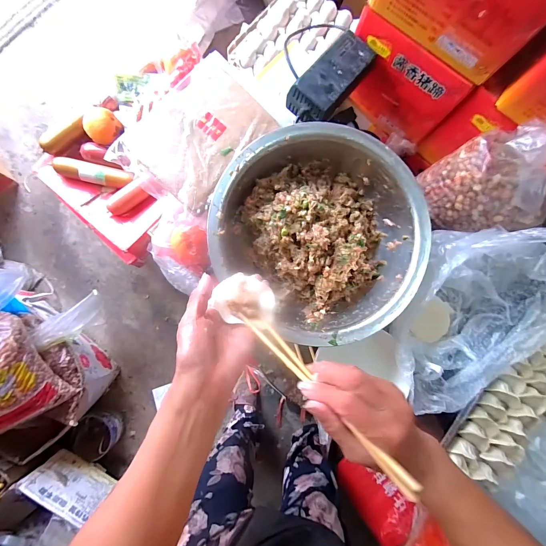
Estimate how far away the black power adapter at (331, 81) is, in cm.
49.5
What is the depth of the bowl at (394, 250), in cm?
45.8
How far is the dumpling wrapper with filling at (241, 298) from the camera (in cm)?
33.8
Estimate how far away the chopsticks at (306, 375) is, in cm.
27.4
